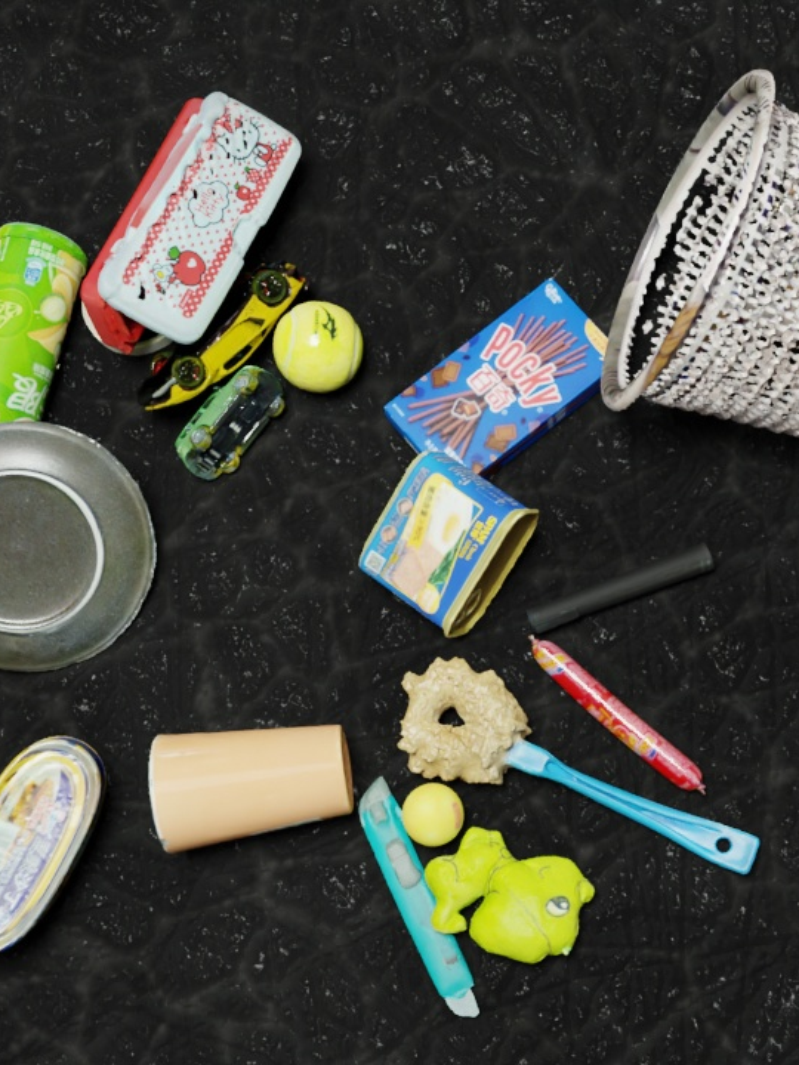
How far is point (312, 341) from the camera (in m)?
0.947
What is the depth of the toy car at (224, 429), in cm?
98.3
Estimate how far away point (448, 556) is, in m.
0.890
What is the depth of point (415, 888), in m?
0.879
